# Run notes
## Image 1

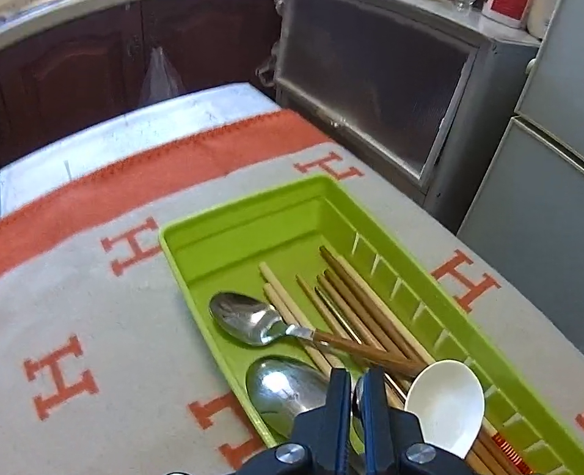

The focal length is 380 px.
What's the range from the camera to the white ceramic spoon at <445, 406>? 162 mm
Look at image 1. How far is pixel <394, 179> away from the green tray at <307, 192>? 572 mm
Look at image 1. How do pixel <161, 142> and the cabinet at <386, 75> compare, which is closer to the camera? pixel <161, 142>
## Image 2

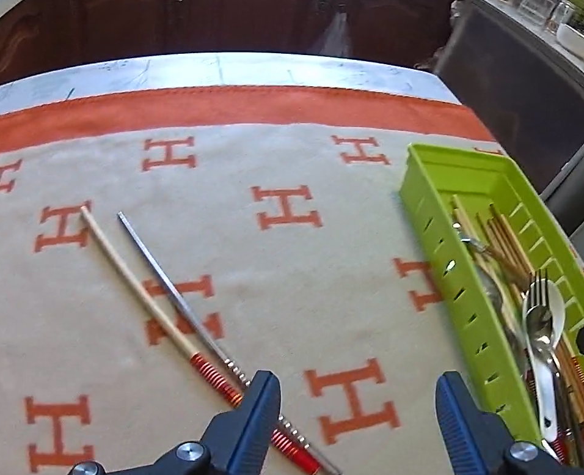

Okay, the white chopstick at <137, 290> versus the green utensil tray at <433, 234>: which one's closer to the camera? the white chopstick
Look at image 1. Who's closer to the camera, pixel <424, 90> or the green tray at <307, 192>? the green tray at <307, 192>
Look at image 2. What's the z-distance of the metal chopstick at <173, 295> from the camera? 222 mm
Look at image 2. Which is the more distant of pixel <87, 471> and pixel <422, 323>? pixel <422, 323>
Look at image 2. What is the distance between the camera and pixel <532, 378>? 197 mm
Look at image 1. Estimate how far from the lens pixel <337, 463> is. 74 mm
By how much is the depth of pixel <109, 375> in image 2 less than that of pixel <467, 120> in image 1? 386 mm
